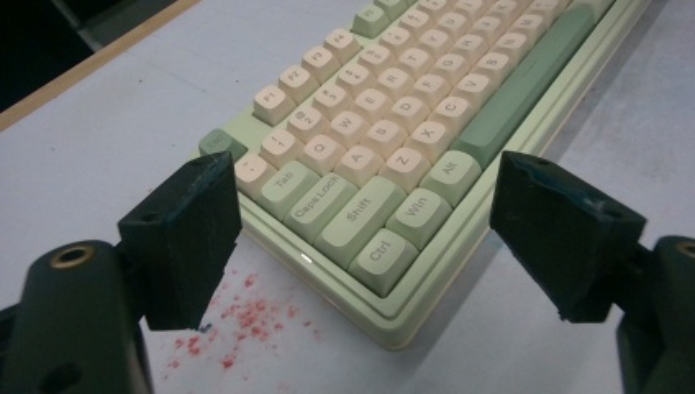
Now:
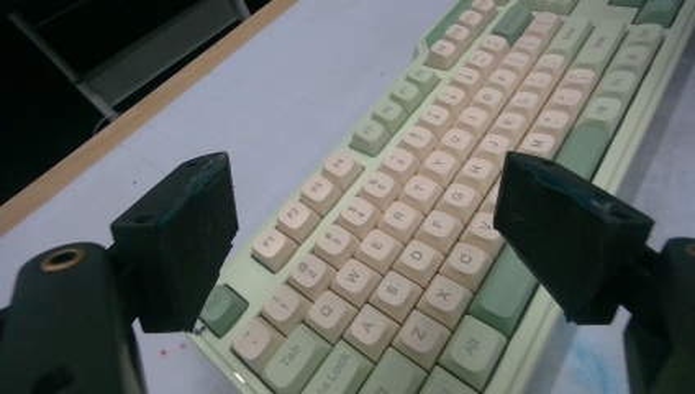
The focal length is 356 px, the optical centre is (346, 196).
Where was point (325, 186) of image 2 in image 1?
[325, 55]
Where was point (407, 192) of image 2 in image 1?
[401, 61]
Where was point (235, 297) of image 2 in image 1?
[236, 142]
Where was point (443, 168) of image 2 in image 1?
[437, 43]
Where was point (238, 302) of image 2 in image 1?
[239, 146]
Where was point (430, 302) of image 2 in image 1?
[414, 138]
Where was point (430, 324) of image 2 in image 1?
[413, 153]
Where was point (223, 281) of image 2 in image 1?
[225, 134]
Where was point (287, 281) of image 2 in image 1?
[285, 127]
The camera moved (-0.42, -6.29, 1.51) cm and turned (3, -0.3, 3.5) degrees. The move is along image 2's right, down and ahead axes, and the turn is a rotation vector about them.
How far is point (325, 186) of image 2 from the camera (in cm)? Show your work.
Match in image 1: (325, 55)
Lens distortion: small
Corrected for the turn = (325, 55) rotated by (-3, 0.3, -3.5) degrees = (319, 78)
Shift in y = 78 - 186 = -108 px
Pixels from centre = 78 - 196 = -118 px
Depth = (focal length * move down - pixels from centre * move ahead) / shift = (356 * (-6.29) - (-118) * 1.51) / (-108) = (-2239.24 - (-178.18)) / (-108) = -2061.06 / (-108) = 19.1 cm
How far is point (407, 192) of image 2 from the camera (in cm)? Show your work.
Match in image 1: (401, 61)
Lens distortion: small
Corrected for the turn = (401, 61) rotated by (-3, 0.3, -3.5) degrees = (394, 79)
Shift in y = 79 - 192 = -113 px
Pixels from centre = 79 - 196 = -117 px
Depth = (focal length * move down - pixels from centre * move ahead) / shift = (356 * (-6.29) - (-117) * 1.51) / (-113) = (-2239.24 - (-176.67)) / (-113) = -2062.57 / (-113) = 18.3 cm
